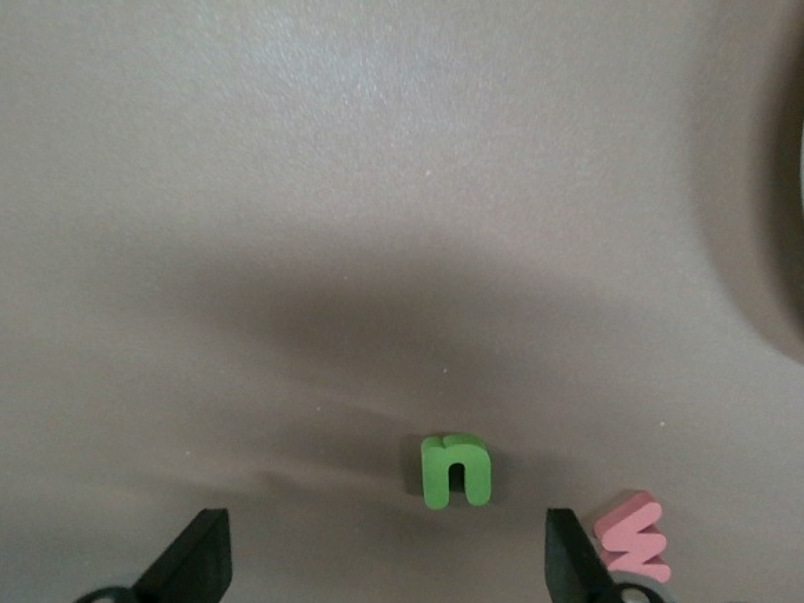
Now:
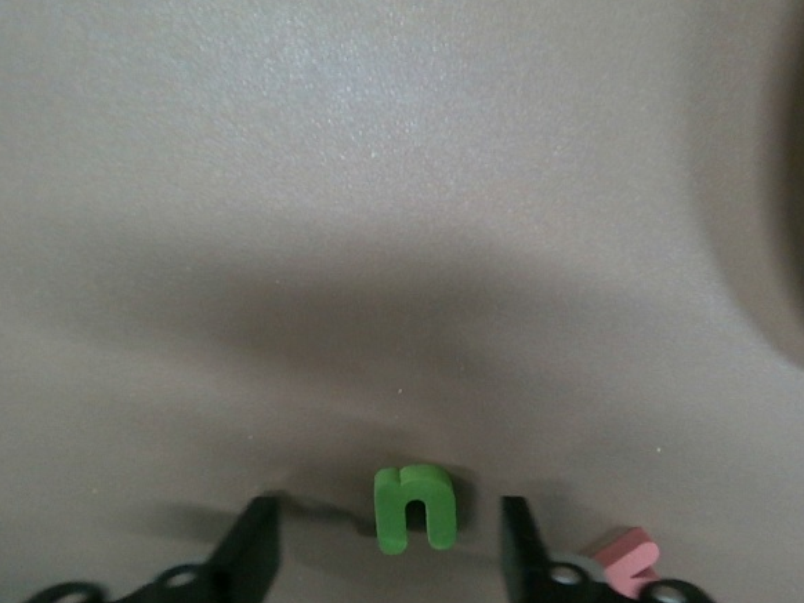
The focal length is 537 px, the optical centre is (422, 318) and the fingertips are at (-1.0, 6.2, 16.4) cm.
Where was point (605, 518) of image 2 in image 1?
[615, 483]
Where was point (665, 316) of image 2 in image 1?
[669, 309]
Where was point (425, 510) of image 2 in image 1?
[465, 472]
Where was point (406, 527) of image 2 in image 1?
[449, 486]
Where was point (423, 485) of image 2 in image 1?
[463, 450]
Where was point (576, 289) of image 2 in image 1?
[595, 287]
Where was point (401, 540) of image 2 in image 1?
[444, 496]
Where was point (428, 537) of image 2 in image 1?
[467, 495]
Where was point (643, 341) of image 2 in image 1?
[650, 330]
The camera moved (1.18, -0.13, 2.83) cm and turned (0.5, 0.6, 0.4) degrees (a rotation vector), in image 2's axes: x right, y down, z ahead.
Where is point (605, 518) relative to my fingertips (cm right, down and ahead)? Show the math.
In image 1: (615, 483)
Lens distortion: small
Without the rotation = (615, 483) rotated by (-0.5, -0.6, -0.4) degrees = (610, 486)
Parallax in y = 486 - 518 = -32 px
Pixels from centre = 486 - 318 = 168 px
Depth = (focal length * move down - pixels from centre * move ahead) / parallax = (537 * (-0.13) - 168 * 2.83) / (-32) = (-69.81 - 475.44) / (-32) = -545.25 / (-32) = 17.0 cm
Right of the camera = (x - centre x) * depth / focal length = (605 - 422) * 17.0 / 537 = 5.8 cm
Down from the camera = (y - centre y) * depth / focal length = (518 - 318) * 17.0 / 537 = 6.3 cm
From the fingertips = (right, down, depth) - fingertips = (5.8, 6.3, 17.0) - (-1.0, 6.2, 16.4) = (6.8, 0.1, 0.6) cm
Between the fingers? no
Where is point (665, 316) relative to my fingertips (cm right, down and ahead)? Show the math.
In image 1: (669, 309)
Lens distortion: small
Without the rotation = (669, 309) rotated by (-0.5, -0.6, -0.4) degrees = (662, 312)
Parallax in y = 312 - 316 = -4 px, too small to triangulate
Depth by eye ~ 15.4 cm
Right of the camera = (x - centre x) * depth / focal length = (665 - 422) * 15.4 / 537 = 7.0 cm
Down from the camera = (y - centre y) * depth / focal length = (316 - 318) * 15.4 / 537 = -0.1 cm
From the fingertips = (right, down, depth) - fingertips = (7.0, -0.1, 15.4) - (-1.0, 6.2, 16.4) = (8.0, -6.3, -1.0) cm
Between the fingers? no
